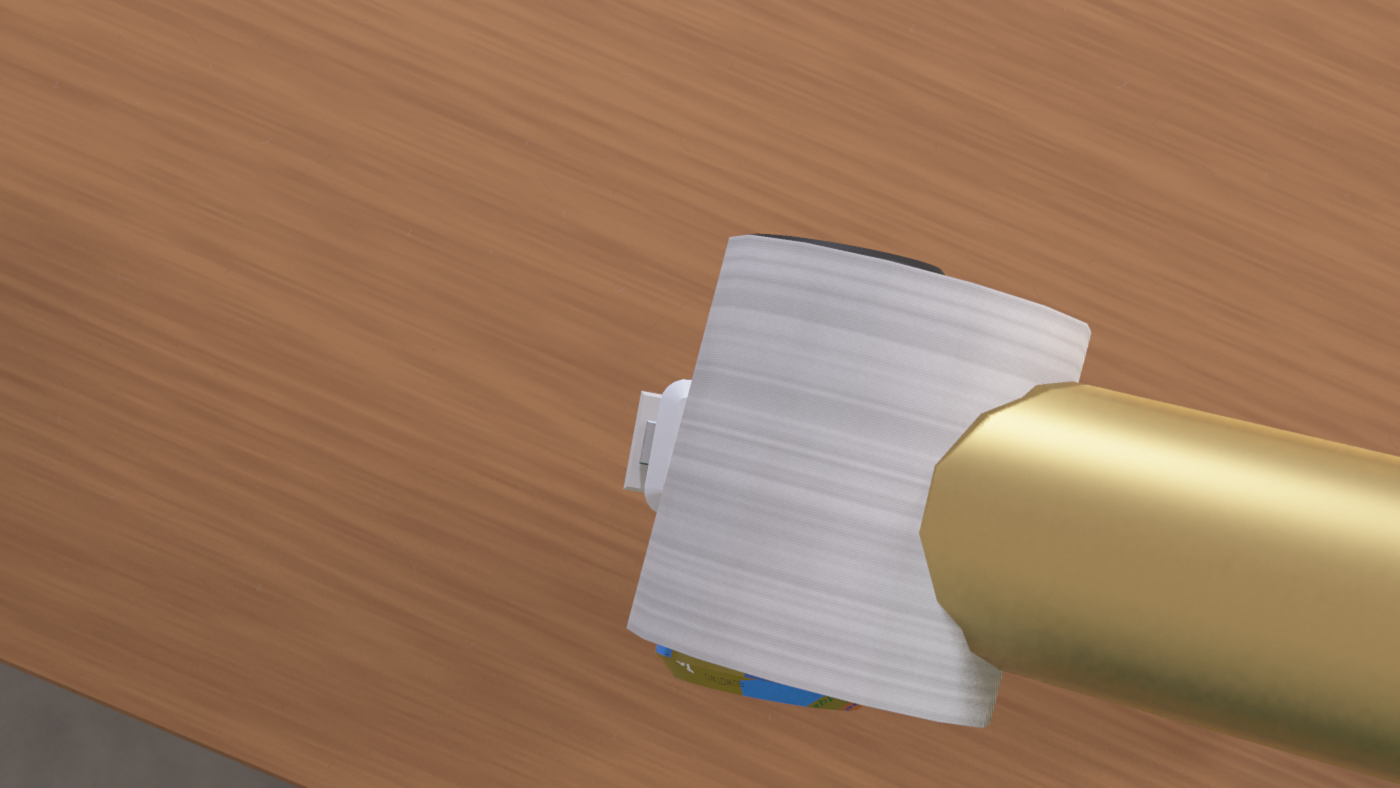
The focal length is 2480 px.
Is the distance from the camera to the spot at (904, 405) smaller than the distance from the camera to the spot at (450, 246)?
Yep

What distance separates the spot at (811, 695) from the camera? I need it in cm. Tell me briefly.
About 73.8 centimetres from the camera.

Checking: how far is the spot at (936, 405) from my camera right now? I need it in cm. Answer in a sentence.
It's 49.9 centimetres away.

